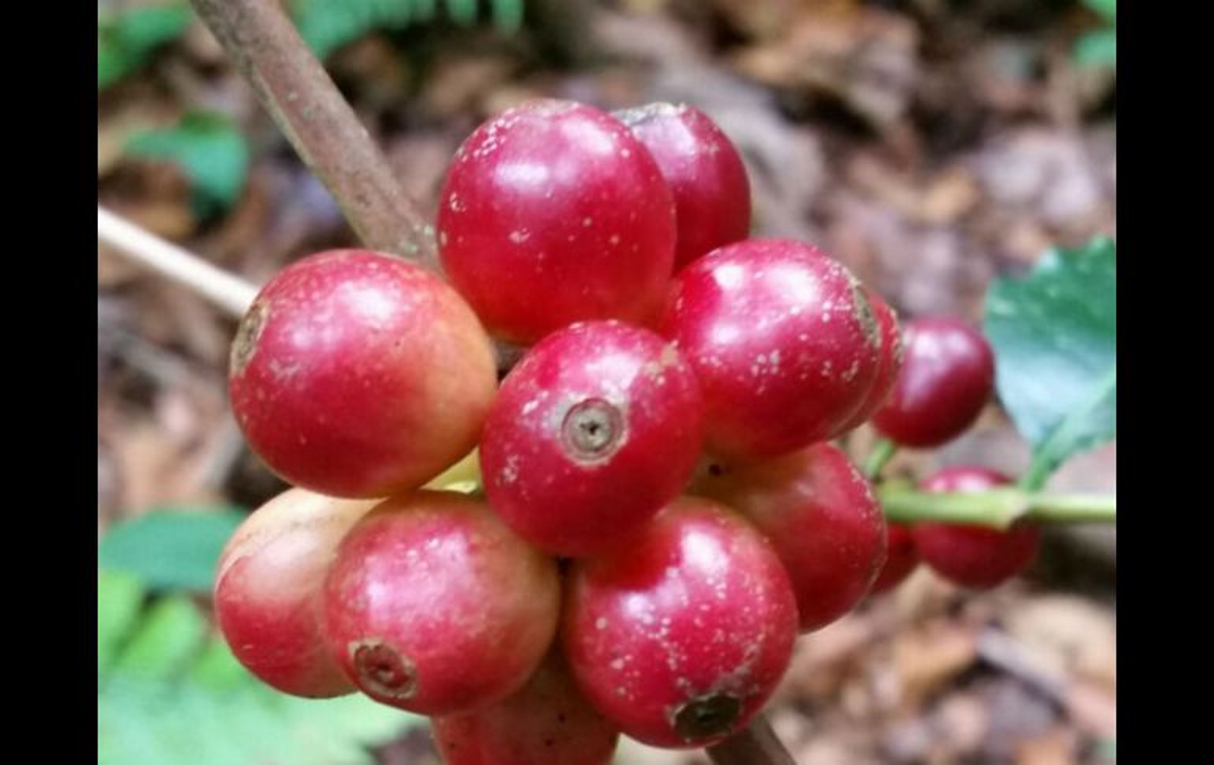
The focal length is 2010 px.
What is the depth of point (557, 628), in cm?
10.6
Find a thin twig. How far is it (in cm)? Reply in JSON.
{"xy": [175, 264], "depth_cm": 14.3}
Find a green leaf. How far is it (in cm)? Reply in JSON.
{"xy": [1058, 354], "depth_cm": 16.1}
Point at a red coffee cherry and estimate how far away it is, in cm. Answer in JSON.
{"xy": [360, 376], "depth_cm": 10.1}
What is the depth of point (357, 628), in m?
0.10
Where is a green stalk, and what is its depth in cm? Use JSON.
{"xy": [994, 505], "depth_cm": 14.7}
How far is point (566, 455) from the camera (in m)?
0.10
